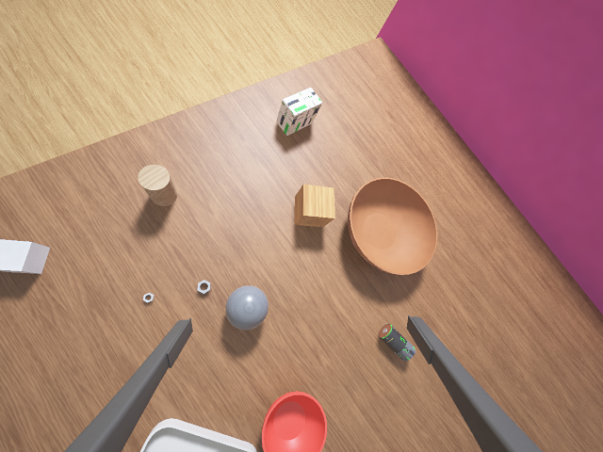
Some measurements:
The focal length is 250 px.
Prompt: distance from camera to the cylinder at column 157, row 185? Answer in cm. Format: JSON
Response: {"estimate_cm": 37.4}

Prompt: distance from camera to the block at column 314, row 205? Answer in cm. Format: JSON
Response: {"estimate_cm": 44.9}

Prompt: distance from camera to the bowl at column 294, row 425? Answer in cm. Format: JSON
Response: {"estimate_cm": 39.6}

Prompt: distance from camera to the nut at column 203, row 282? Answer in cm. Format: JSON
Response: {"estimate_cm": 40.9}

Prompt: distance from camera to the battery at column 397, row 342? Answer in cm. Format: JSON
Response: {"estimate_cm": 45.3}

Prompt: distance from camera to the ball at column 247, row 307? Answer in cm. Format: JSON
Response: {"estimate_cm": 36.5}

